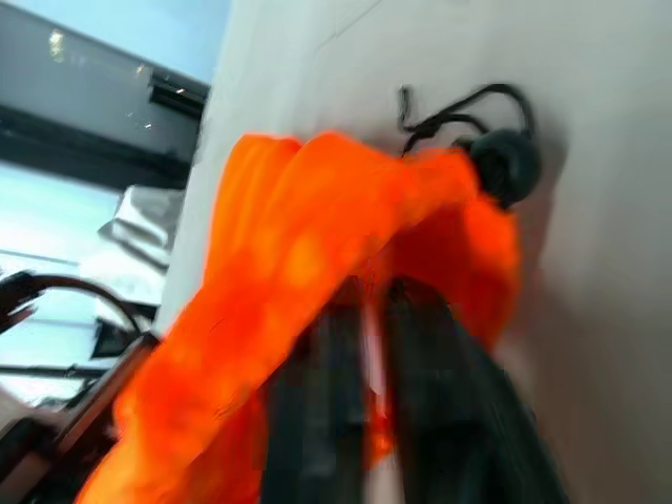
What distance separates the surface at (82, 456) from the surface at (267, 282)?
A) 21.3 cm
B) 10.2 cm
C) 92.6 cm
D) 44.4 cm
B)
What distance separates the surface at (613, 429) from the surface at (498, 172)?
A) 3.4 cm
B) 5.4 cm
B)
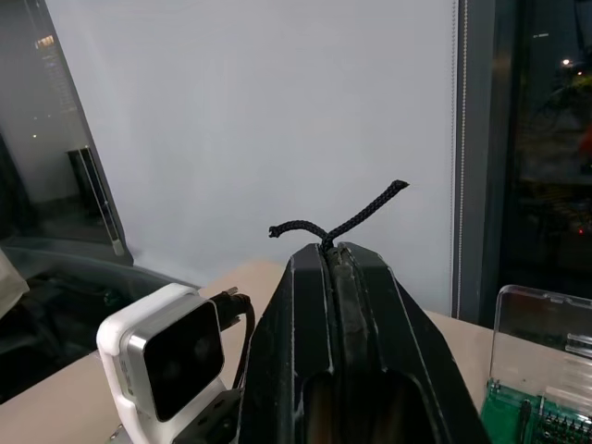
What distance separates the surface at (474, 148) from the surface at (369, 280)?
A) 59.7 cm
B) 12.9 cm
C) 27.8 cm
A)
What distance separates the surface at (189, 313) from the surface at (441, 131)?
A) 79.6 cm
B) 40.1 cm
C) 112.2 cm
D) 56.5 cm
D)
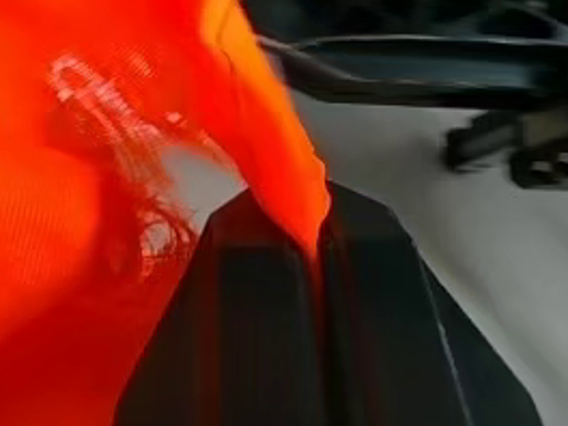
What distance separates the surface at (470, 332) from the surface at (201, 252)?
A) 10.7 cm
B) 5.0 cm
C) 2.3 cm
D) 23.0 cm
C)
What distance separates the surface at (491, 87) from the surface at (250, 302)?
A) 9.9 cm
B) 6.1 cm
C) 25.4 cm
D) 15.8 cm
A)
